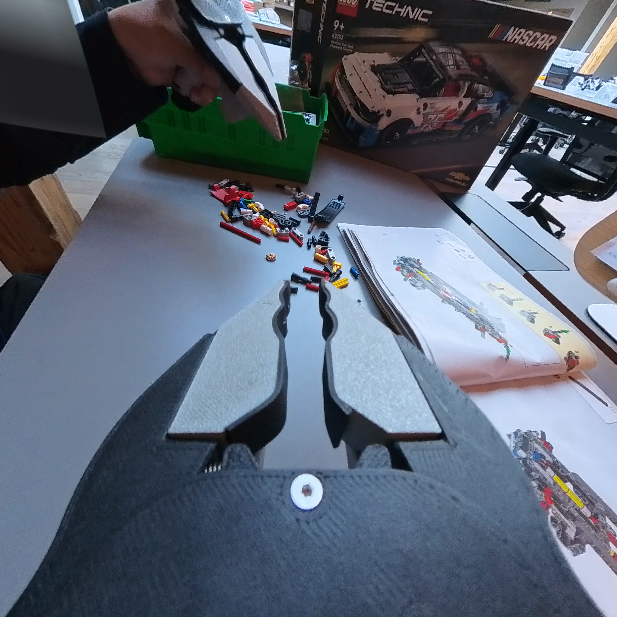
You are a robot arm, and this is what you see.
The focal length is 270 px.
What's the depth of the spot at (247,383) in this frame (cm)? approximately 7.6 cm
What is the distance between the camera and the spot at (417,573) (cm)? approximately 4.1 cm
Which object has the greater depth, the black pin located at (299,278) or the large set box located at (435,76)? the large set box
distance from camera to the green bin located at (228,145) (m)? approximately 0.434 m
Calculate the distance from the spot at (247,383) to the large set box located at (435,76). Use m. approximately 0.671 m
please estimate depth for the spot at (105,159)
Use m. approximately 1.807 m
